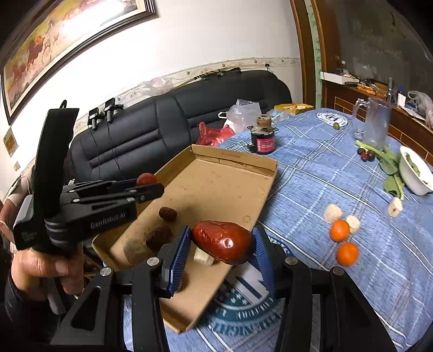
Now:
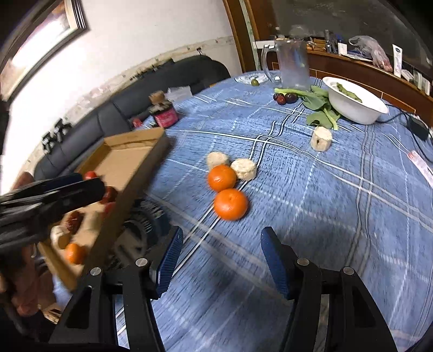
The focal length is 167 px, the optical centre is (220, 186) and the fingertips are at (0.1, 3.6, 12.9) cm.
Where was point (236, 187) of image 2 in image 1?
[347, 239]
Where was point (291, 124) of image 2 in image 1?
[377, 188]
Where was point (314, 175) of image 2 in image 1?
[392, 238]
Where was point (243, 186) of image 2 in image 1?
[350, 238]
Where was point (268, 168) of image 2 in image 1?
[364, 226]
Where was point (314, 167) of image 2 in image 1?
[392, 232]
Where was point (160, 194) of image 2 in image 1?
[280, 231]
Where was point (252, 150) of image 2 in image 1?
[354, 208]
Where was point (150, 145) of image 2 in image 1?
[253, 170]
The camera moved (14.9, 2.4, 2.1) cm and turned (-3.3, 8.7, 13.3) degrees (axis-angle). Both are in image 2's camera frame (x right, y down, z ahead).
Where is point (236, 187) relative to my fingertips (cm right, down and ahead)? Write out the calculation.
Same point in image 1: (347, 239)
Lens distortion: too large to triangulate
Depth by eye: about 19.8 cm
Right of the camera = (x - centre x) * depth / focal length = (236 - 220) * 19.8 / 167 = 1.9 cm
Down from the camera = (y - centre y) * depth / focal length = (187 - 186) * 19.8 / 167 = 0.1 cm
From the fingertips = (right, down, depth) - fingertips = (1.9, 0.1, 19.8) - (0.1, 3.6, 12.9) = (1.8, -3.5, 6.9) cm
Is that point where the fingertips would close? no
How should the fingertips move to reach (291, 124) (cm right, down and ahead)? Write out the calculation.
Same point in image 1: (377, 188)
Lens distortion: too large to triangulate
Depth by eye: about 23.8 cm
Right of the camera: about 11.4 cm
Down from the camera: about -9.9 cm
From the fingertips = (right, down, depth) - fingertips = (11.4, -9.9, 23.8) - (0.1, 3.6, 12.9) = (11.3, -13.5, 10.9) cm
Is that point where the fingertips would close? no
